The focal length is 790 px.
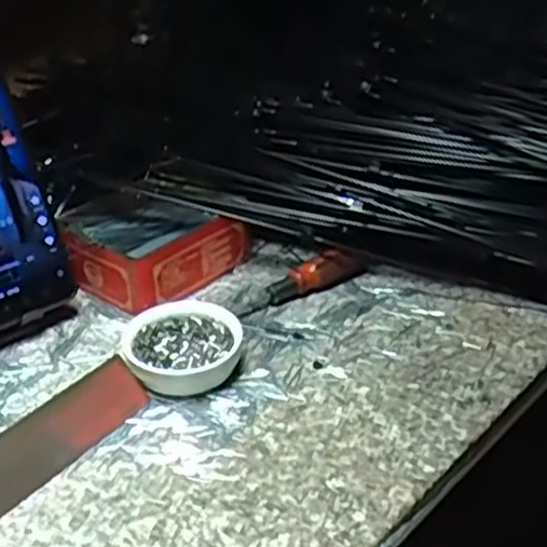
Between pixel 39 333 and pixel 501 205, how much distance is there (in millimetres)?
329

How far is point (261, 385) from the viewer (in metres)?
0.481

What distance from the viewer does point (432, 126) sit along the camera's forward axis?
0.562m

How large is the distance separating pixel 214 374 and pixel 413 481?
0.131m

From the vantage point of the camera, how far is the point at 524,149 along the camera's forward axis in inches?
20.76

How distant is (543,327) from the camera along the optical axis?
53.0cm

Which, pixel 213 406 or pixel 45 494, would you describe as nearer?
pixel 45 494

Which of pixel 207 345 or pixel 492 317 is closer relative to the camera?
pixel 207 345

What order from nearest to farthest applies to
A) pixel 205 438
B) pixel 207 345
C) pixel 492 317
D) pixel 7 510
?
pixel 7 510 → pixel 205 438 → pixel 207 345 → pixel 492 317

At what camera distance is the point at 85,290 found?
1.882 feet

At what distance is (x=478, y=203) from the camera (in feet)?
1.813

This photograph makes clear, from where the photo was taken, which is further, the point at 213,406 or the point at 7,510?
the point at 213,406

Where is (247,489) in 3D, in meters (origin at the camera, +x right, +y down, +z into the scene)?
(-0.013, 0.112, 0.406)

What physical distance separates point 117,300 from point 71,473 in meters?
0.166

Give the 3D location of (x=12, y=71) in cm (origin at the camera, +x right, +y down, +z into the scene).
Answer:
(-24.1, -18.6, 71.7)

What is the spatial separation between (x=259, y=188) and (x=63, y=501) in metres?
0.280

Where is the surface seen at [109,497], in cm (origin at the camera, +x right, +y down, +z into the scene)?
(-8.5, 11.6, 40.3)

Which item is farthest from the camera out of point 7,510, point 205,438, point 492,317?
point 492,317

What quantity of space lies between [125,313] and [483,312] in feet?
0.817

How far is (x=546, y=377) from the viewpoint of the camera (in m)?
0.483

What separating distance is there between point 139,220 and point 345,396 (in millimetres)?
252

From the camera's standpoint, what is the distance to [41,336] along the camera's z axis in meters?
0.533

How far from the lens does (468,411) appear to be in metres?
0.456
